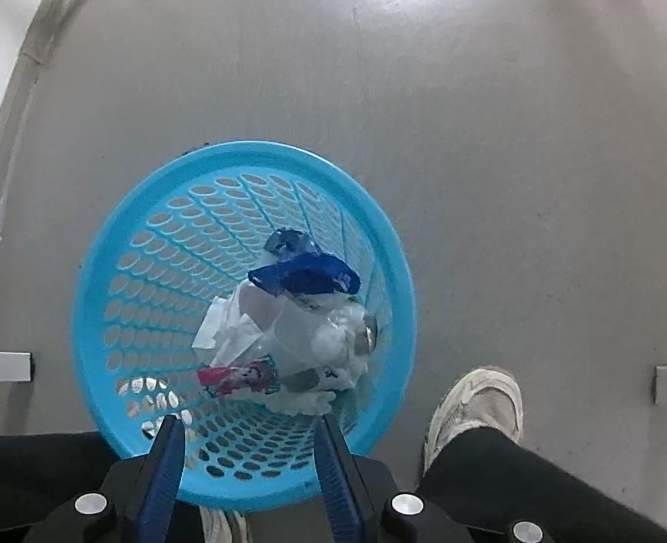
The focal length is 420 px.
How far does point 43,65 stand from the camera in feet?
2.355

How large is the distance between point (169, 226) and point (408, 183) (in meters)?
0.315

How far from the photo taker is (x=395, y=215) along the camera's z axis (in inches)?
20.84

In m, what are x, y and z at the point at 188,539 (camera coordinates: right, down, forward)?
(-0.144, 0.284, 0.358)

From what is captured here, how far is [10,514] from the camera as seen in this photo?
0.633 feet

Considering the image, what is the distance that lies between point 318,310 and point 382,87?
1.199 feet

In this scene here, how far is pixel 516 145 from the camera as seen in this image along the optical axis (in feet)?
1.729

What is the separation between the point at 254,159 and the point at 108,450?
0.295 meters

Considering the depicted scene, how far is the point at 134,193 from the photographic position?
30.7cm

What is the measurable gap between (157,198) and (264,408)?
0.279 metres

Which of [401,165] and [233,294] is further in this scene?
[401,165]

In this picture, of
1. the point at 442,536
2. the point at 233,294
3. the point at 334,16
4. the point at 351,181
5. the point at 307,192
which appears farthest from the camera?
the point at 334,16

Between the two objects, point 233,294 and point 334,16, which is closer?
point 233,294

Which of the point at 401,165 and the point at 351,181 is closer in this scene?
the point at 351,181

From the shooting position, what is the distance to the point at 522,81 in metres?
0.546

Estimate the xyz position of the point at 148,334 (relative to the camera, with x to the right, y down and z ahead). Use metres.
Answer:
(-0.175, 0.058, 0.367)

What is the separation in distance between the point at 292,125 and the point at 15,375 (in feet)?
1.936

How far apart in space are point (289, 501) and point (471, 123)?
0.518 meters

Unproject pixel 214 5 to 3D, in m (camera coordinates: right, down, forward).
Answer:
(-0.195, -0.522, 0.664)

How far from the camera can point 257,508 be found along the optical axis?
0.805ft

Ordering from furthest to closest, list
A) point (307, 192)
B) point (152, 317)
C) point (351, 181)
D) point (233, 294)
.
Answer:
point (233, 294), point (152, 317), point (307, 192), point (351, 181)

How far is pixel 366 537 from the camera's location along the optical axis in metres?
0.071

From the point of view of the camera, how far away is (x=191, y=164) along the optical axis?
0.309 m
